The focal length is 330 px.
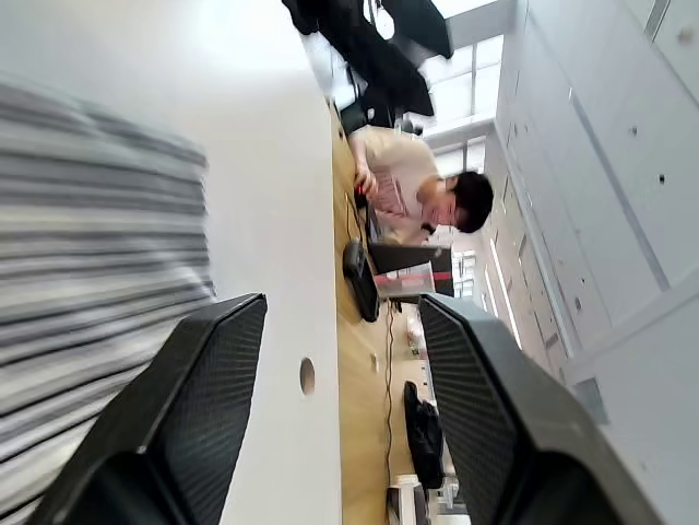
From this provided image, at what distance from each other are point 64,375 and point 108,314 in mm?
38

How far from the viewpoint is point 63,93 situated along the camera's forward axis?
0.601 ft

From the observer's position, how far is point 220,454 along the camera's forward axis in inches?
2.86

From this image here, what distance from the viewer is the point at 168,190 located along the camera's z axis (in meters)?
0.245

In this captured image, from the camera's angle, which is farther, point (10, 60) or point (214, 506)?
point (10, 60)

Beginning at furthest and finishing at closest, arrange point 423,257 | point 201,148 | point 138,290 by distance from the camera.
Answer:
point 423,257 > point 201,148 > point 138,290

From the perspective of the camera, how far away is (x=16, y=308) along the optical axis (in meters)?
0.147

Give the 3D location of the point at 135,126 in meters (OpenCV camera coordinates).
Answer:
(-0.144, -0.107, 0.227)

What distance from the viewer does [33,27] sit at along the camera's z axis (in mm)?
171

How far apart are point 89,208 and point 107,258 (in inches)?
1.15

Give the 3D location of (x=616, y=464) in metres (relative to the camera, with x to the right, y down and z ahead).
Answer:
(0.039, 0.026, 0.048)

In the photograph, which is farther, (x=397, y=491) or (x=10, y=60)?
(x=397, y=491)

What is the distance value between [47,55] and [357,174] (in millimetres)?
809

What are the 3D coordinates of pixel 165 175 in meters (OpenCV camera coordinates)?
(-0.133, -0.079, 0.244)

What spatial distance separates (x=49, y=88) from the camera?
0.577ft

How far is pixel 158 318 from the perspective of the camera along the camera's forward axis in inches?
8.56

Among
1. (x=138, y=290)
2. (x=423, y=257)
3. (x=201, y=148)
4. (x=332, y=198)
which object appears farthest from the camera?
(x=423, y=257)

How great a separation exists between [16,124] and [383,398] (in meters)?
0.791

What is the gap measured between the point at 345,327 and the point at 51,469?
0.491 meters

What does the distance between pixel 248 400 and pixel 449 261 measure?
0.833m

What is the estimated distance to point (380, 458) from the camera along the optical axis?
0.696 meters

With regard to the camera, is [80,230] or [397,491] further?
[397,491]

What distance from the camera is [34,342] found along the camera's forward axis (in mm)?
152
